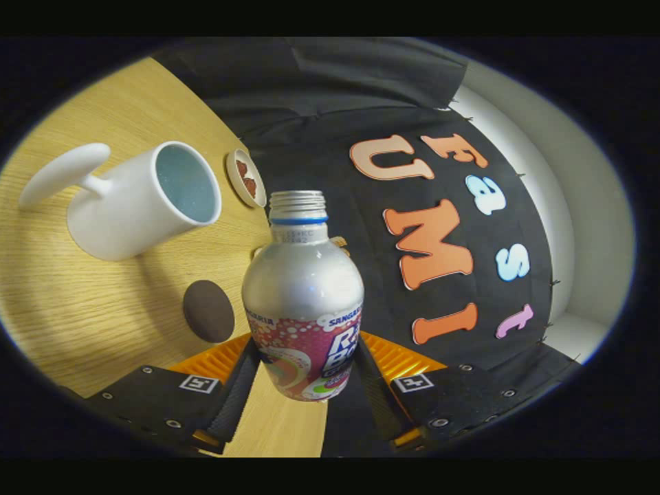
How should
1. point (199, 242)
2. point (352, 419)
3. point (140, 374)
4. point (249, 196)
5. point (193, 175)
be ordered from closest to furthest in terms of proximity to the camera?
point (140, 374)
point (193, 175)
point (199, 242)
point (249, 196)
point (352, 419)

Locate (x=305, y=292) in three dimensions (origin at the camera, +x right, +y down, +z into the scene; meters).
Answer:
(-0.011, 0.023, 0.098)

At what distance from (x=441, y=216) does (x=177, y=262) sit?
0.83 m

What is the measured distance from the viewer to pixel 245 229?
1.438 feet

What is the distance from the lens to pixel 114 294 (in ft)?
0.39

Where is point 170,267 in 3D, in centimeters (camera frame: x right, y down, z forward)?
(-17.9, 2.4, 20.7)

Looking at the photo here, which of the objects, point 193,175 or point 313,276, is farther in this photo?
point 193,175

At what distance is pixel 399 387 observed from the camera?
73 mm

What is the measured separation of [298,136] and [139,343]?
2.989ft

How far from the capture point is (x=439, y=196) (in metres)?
0.78

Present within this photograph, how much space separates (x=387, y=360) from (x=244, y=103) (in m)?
0.92

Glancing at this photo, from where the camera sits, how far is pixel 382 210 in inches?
31.29

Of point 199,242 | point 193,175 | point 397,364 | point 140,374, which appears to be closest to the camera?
point 140,374

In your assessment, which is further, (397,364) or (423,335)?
(423,335)

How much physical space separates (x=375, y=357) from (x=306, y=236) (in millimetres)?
84

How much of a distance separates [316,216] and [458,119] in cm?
118.0

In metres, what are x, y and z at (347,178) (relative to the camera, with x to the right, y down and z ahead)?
(0.071, -0.297, 0.809)

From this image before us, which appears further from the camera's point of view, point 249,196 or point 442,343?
point 442,343

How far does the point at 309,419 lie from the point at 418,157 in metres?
1.05

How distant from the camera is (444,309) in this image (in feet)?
2.47

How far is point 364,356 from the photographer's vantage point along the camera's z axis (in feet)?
0.37

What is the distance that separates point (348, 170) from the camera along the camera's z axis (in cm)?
80.9

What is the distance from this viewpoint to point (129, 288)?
0.14m
